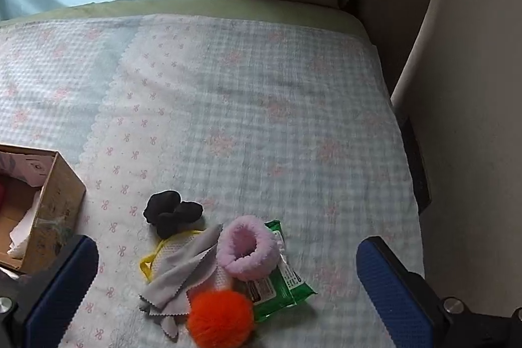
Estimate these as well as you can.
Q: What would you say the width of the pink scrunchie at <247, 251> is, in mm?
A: about 70 millimetres
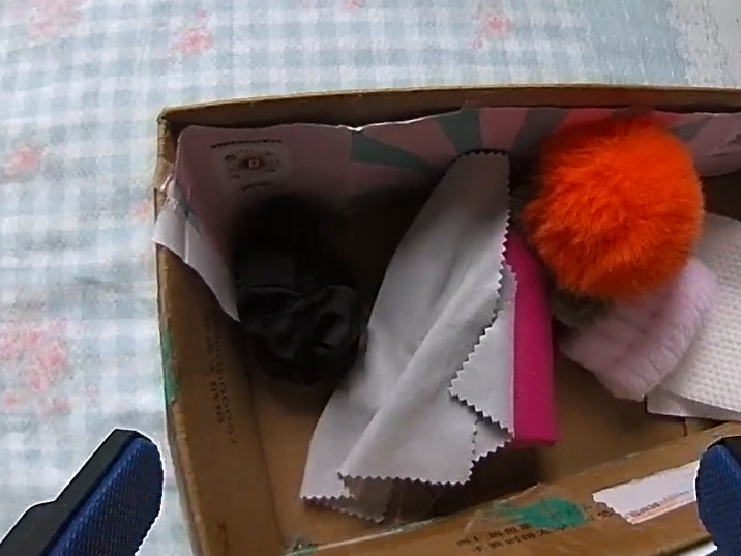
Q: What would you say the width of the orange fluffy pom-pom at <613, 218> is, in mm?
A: about 67 millimetres
